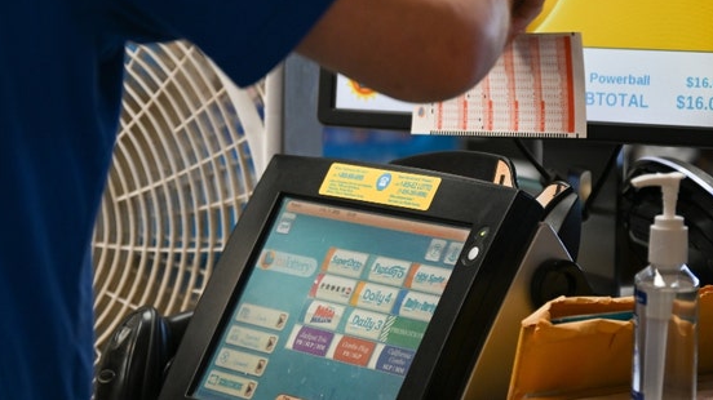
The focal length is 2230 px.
Looking at this photo, what's the depth of point <165, 137>, in feet? Answer in JSON.
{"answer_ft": 6.6}
How far does the camera sit from the white paper slip at pixel <518, 94>, in feet? Answer in JSON.
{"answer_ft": 5.8}
What is the direct line distance between the white paper slip at pixel <518, 94> and point <165, 137>, in feet? Answer in JSON.
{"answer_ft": 1.3}
How far into the scene is point <578, 9>, counting from the camera, in feet? Answer in JSON.
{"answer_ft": 6.1}
